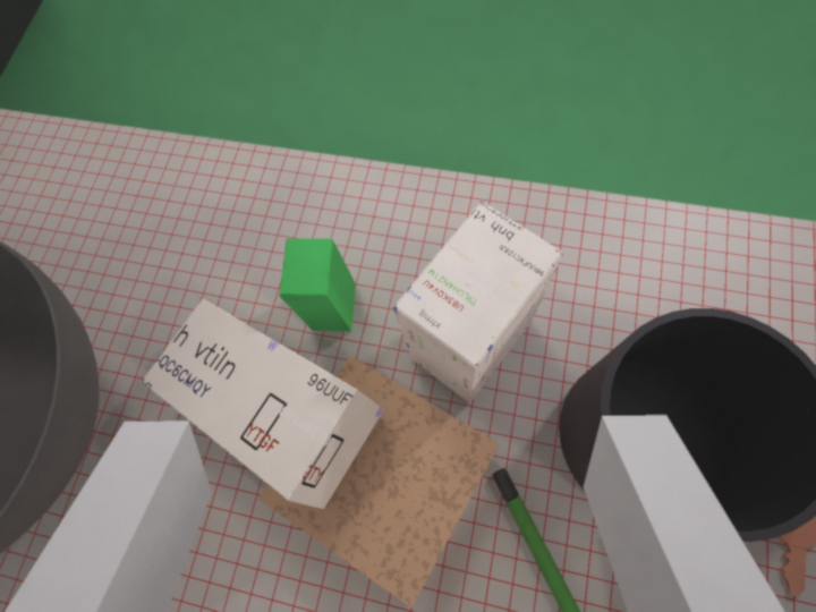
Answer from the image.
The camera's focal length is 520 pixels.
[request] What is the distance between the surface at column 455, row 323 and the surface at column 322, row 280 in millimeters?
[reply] 70 mm
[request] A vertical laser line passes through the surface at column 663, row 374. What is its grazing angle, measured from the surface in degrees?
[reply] 90°
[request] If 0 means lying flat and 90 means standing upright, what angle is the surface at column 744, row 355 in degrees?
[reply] 90°
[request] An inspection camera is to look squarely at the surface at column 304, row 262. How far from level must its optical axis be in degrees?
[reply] 90°
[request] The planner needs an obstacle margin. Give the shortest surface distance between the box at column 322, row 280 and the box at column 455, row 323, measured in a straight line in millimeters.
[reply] 36 mm
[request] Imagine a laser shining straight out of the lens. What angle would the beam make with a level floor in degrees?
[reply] 71°
